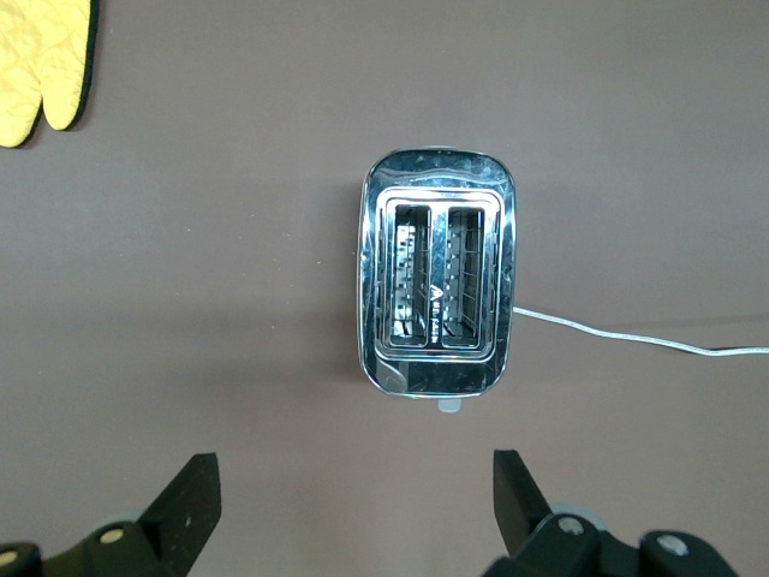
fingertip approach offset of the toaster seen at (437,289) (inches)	13
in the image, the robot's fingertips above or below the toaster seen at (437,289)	below
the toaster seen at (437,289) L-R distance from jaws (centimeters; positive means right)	7
